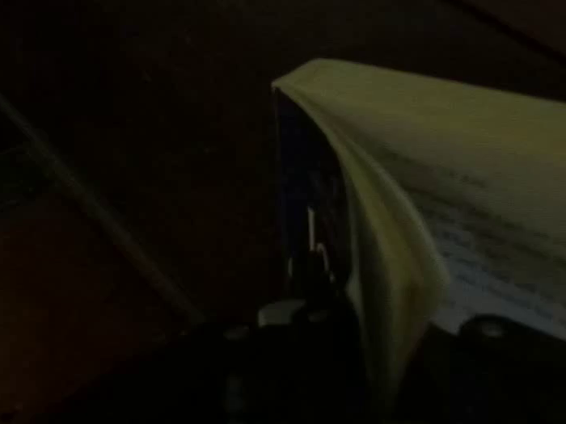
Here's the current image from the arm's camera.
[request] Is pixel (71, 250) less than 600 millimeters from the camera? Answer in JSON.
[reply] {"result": true}
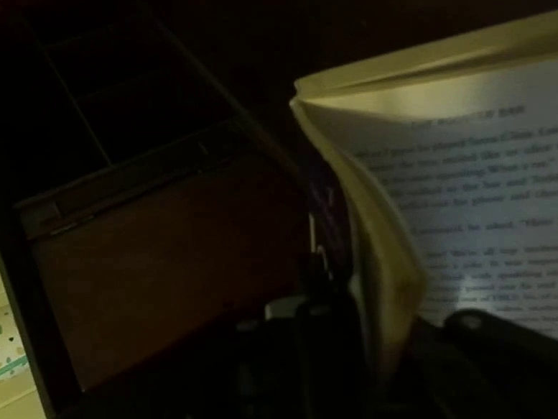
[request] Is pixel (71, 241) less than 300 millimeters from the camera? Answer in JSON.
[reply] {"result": false}
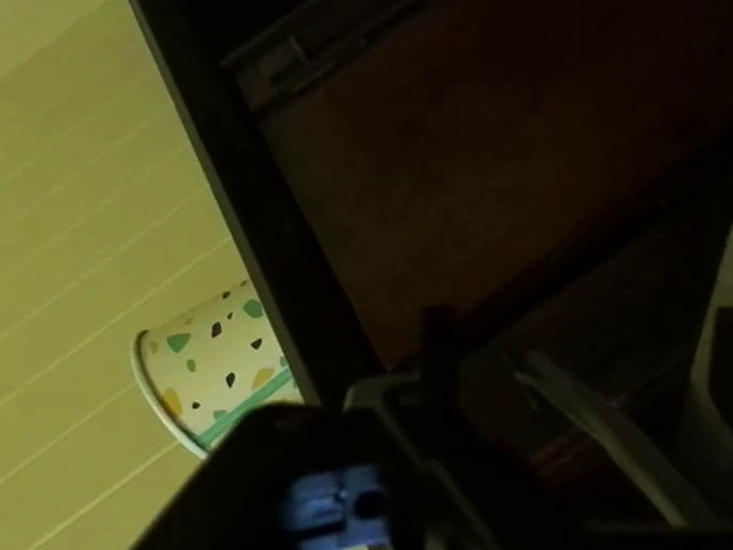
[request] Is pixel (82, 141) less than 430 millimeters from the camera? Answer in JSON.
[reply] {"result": false}
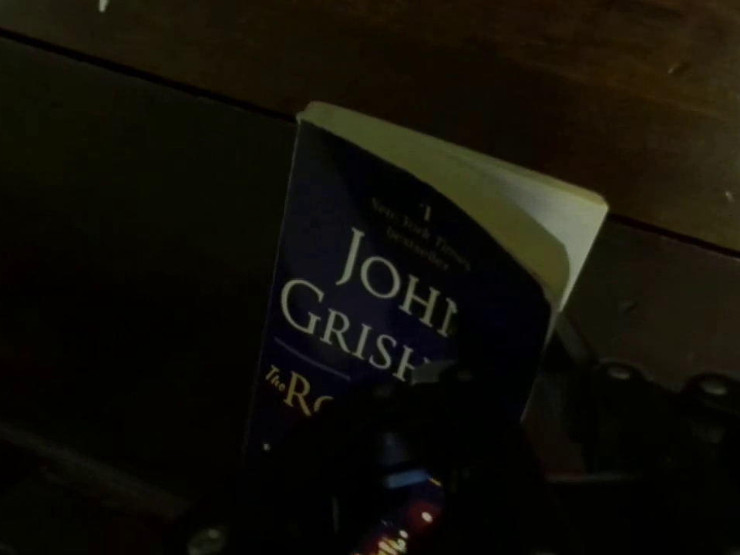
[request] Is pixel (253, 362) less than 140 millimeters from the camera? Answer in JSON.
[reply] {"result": false}
